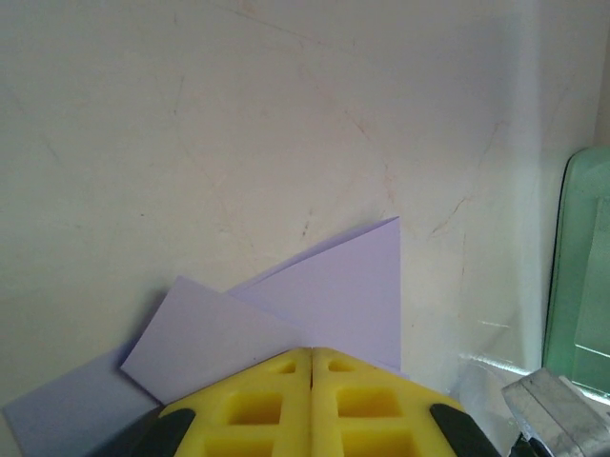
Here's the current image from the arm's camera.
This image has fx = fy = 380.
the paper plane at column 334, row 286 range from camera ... 10 cm
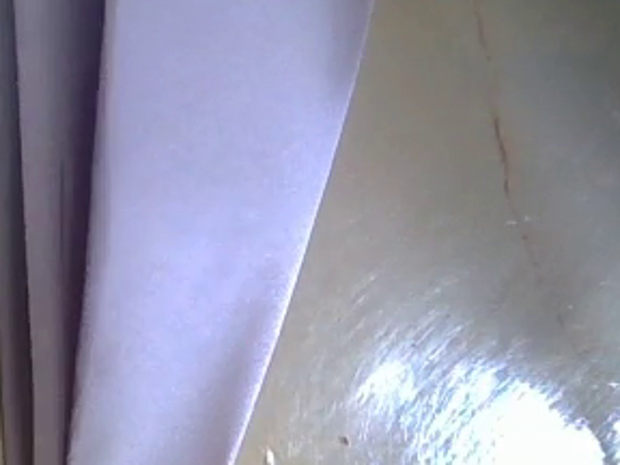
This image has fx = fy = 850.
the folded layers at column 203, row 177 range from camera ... 9 cm
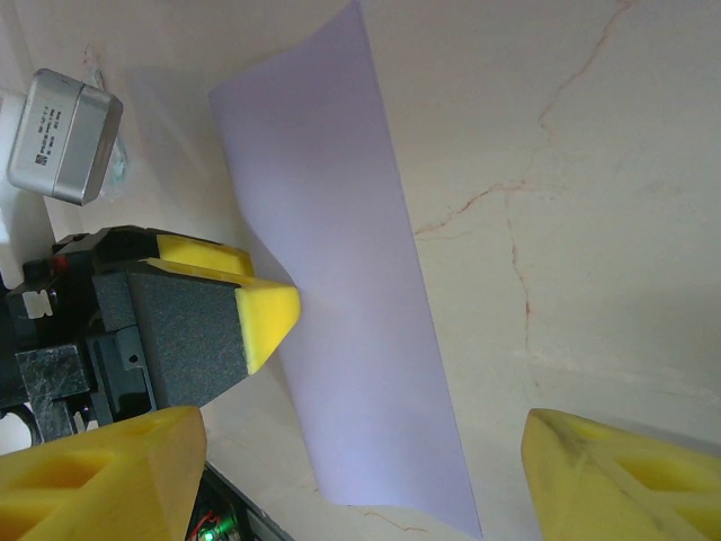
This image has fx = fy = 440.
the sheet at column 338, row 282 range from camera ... 19 cm
